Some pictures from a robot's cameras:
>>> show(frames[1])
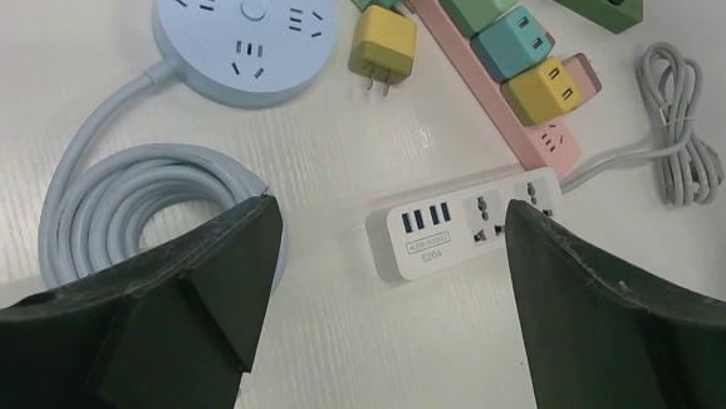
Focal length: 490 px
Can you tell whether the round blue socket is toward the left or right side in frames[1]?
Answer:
Left.
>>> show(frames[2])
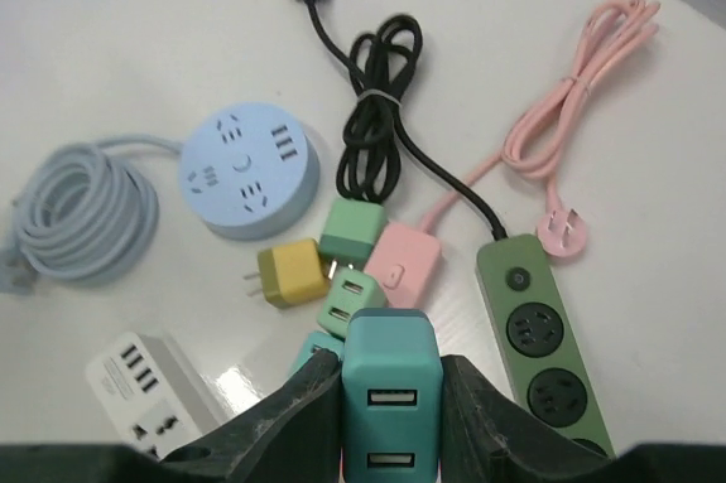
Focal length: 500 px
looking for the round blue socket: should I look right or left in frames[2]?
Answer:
Left.
